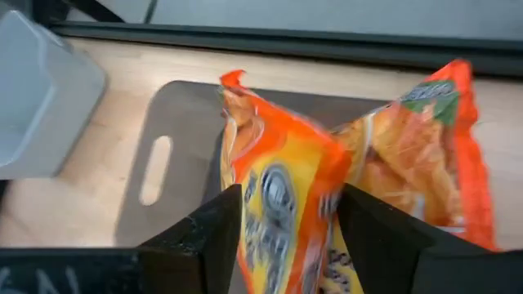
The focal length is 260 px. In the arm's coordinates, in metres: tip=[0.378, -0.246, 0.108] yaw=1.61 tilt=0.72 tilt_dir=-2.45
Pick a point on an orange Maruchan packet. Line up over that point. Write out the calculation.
Orange Maruchan packet: pixel (281, 196)
Spot straight below the gripper: (287, 194)
Error right in the image ≈ 0.001 m
Error up in the image ≈ -0.001 m
Image right, in the arm's axes = (cos(yaw), sin(yaw)) = (cos(1.61), sin(1.61)) = (-0.039, 0.999)
Image up, in the arm's axes = (-sin(yaw), cos(yaw)) = (-0.999, -0.039)
Move = error right × image right + error up × image up = 0.001 × (-0.039, 0.999) + (-0.001) × (-0.999, -0.039) = (0.001, 0.001) m
Target = tip + move = (0.378, -0.246) + (0.001, 0.001) = (0.379, -0.245) m
Length of the move = √(0.001² + 0.001²) = 0.001 m
Lined up already (within 0.02 m)? 0.001 < 0.02, so yes
